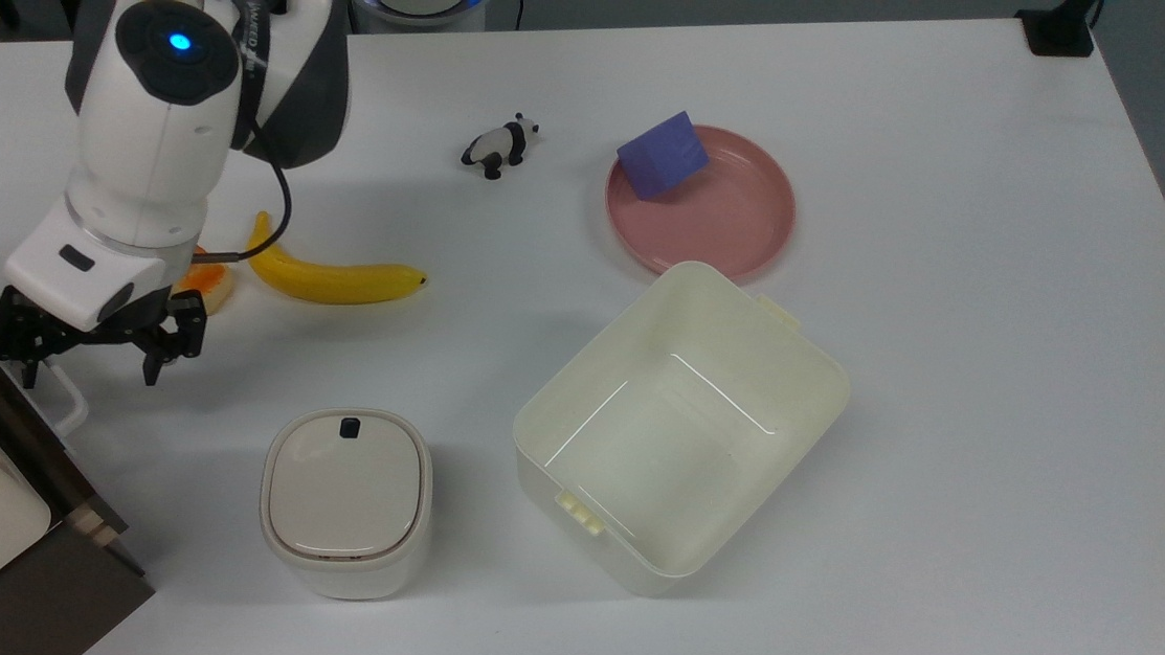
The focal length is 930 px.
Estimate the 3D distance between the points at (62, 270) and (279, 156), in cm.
16.6
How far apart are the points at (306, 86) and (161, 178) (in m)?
0.129
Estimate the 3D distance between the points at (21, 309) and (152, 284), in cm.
11.3
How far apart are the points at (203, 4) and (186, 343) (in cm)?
27.2
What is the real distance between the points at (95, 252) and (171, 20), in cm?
15.6
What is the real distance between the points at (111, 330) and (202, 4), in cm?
23.5
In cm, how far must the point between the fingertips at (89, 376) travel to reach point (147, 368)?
4.5
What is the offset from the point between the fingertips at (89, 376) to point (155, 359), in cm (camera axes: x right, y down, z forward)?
5.6, -1.4, -0.4
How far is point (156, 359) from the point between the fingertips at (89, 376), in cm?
5.9
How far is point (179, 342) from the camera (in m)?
0.770
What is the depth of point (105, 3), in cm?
58.2
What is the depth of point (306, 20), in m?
0.638
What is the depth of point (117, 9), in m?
0.573
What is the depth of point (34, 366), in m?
0.721
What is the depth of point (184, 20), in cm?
53.8
